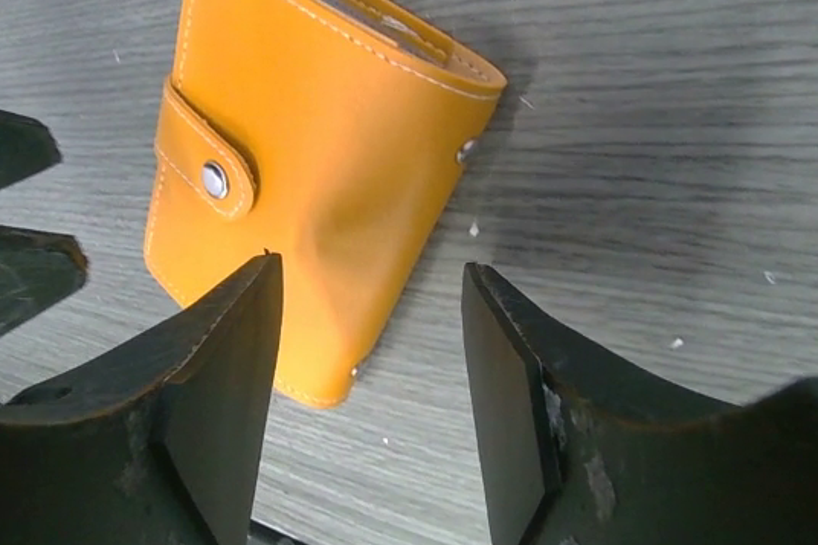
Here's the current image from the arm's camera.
> how far from the card holder located at (328,106) are the gripper tips right now
[a] 3.9 cm [b] 2.1 cm [c] 7.5 cm [d] 1.1 cm
a
